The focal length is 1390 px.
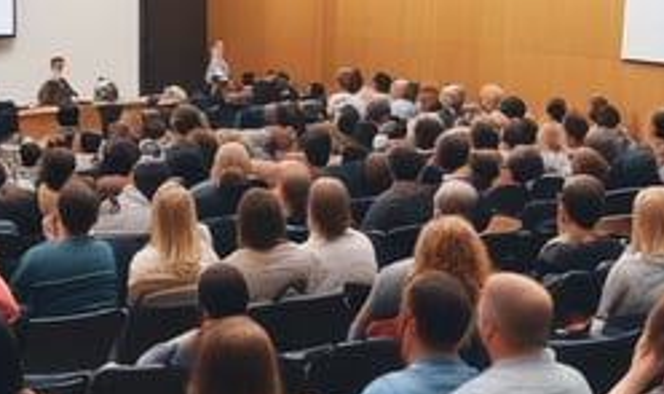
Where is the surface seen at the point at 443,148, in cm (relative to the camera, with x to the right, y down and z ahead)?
(68, -30, 863)

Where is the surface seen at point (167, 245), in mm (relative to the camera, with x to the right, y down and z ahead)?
(-703, 206, 5885)

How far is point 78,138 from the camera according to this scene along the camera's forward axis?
1142cm

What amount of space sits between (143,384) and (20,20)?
44.2ft

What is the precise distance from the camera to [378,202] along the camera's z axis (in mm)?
7809

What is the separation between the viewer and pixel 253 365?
10.8 feet

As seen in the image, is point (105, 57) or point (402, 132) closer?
point (402, 132)

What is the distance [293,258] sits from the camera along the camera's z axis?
594 centimetres

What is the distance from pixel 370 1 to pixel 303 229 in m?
11.1

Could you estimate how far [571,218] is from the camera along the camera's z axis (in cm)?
659

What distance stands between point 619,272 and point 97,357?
7.07ft

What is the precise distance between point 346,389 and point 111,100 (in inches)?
475

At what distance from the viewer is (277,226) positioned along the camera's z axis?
589 cm

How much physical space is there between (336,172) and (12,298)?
166 inches

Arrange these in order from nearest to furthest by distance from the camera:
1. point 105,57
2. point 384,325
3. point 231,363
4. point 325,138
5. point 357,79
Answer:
point 231,363 < point 384,325 < point 325,138 < point 357,79 < point 105,57

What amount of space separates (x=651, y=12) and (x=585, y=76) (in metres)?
1.21

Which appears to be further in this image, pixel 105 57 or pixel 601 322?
pixel 105 57

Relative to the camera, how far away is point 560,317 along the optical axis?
6395 millimetres

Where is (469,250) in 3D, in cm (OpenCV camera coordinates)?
(46, 18, 479)

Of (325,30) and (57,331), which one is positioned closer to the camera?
(57,331)

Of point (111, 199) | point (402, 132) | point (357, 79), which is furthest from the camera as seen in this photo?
point (357, 79)

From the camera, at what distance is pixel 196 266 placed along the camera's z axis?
5902 millimetres

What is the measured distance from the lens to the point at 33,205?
8142 mm
